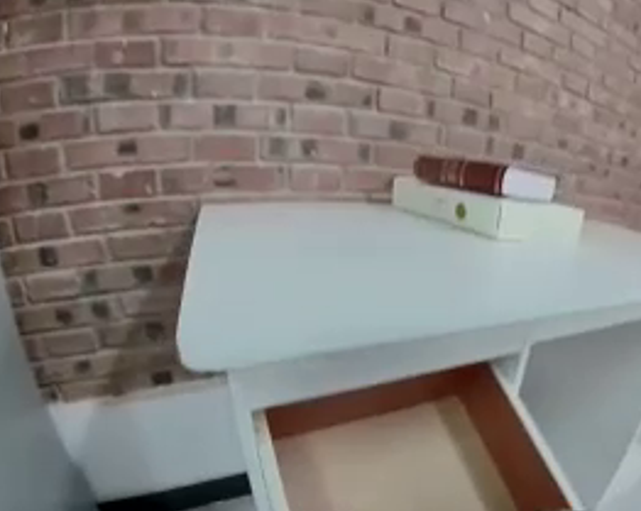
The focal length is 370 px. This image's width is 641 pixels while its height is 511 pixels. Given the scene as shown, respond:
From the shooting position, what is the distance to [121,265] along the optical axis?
2.515ft

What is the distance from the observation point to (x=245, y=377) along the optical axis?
29.3 cm

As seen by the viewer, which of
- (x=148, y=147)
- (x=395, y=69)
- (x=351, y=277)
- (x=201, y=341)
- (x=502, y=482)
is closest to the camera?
(x=201, y=341)

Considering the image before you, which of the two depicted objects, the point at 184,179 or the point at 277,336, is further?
the point at 184,179

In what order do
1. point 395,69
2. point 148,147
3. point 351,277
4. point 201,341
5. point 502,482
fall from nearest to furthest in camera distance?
point 201,341, point 351,277, point 502,482, point 148,147, point 395,69

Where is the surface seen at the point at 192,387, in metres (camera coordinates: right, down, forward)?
(-0.309, 0.291, 0.849)

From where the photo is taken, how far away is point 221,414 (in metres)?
0.86

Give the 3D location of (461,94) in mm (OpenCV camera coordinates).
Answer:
(318, -411, 857)

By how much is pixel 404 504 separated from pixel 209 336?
314 millimetres

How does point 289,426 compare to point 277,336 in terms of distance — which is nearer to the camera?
point 277,336

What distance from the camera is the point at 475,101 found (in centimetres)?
87.3

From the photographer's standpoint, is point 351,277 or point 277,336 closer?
point 277,336

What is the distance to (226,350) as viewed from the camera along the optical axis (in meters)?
0.22

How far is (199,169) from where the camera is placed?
767 millimetres

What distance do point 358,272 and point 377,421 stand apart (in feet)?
0.73

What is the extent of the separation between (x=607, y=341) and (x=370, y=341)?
79.5 centimetres

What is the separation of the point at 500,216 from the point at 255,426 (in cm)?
44.8

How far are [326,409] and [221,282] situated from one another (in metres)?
0.21

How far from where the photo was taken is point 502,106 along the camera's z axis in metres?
0.89

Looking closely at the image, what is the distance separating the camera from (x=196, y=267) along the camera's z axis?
0.37 meters

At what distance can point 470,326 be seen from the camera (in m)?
0.27

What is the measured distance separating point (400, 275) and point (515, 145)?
0.81 m

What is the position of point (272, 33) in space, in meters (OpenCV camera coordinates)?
(-0.112, -0.436, 0.733)
